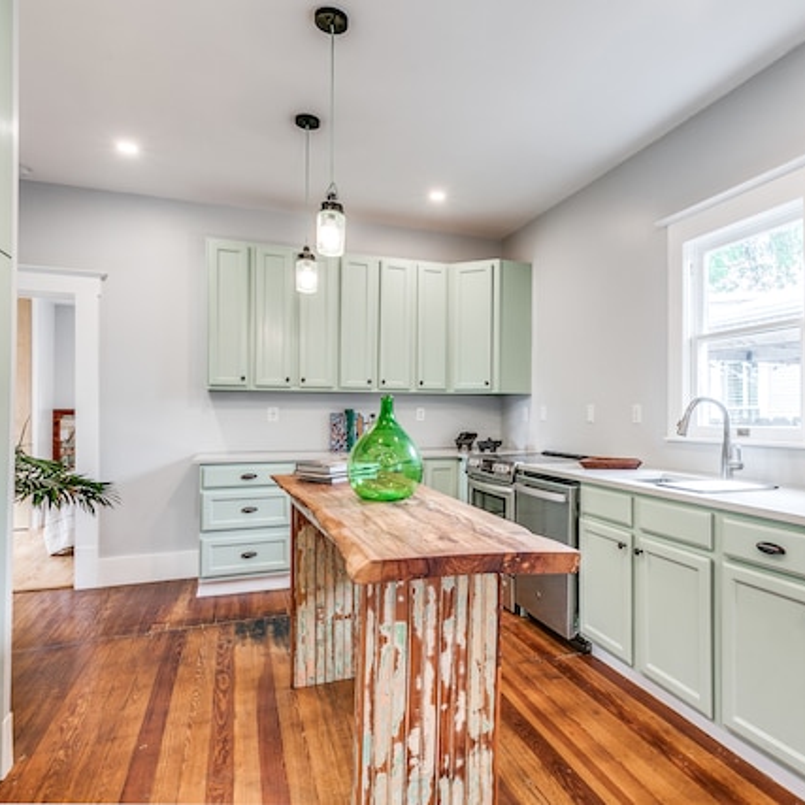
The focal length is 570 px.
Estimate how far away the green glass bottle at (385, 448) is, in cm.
189.6
